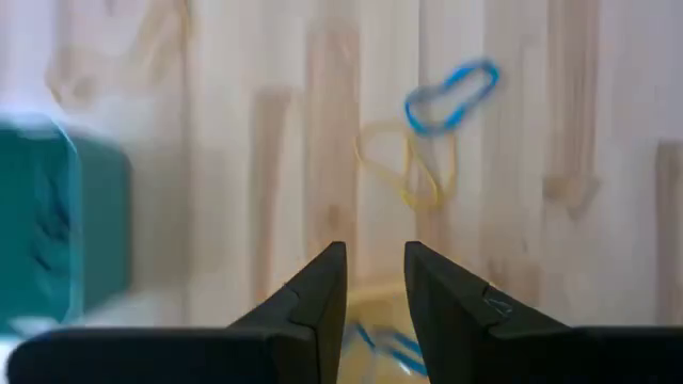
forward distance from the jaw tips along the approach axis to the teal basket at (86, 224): 4.8 inches
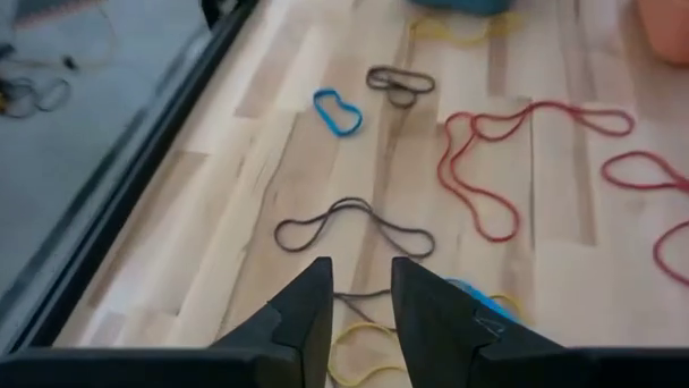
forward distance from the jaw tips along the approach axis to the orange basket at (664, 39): 11.1 inches
